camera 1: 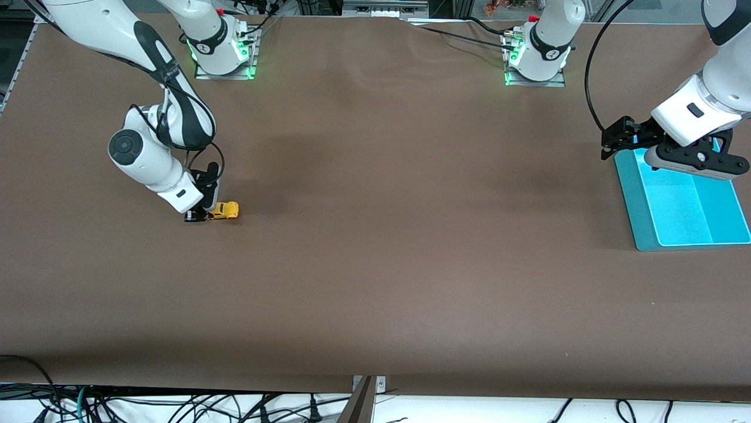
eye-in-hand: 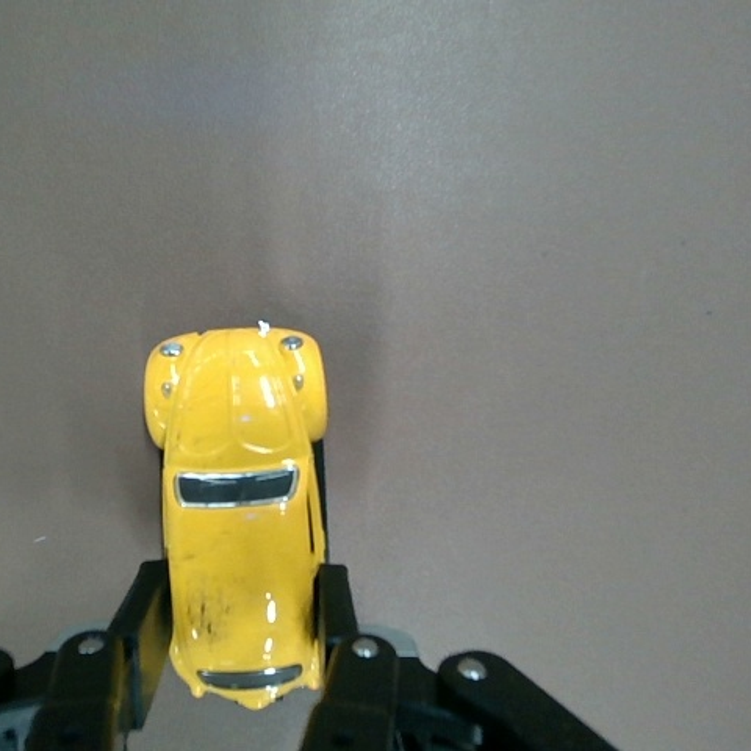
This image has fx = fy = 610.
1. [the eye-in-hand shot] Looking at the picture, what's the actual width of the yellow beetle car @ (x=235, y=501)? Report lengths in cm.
The yellow beetle car @ (x=235, y=501): about 3.7 cm.
